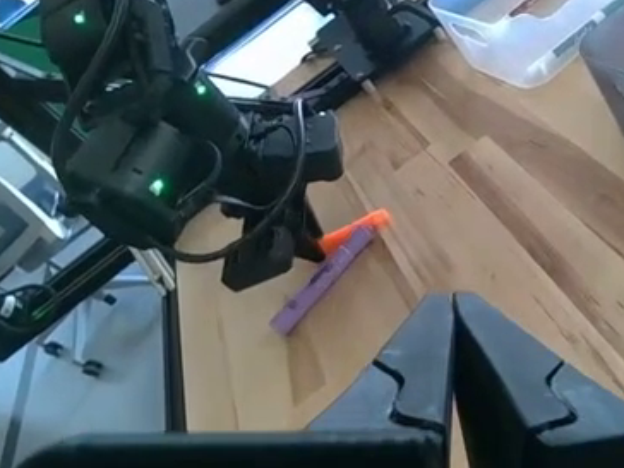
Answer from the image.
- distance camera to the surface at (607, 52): 38 cm
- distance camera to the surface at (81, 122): 39 cm
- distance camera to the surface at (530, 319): 36 cm
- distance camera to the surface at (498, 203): 44 cm
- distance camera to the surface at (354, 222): 54 cm
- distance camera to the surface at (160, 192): 37 cm
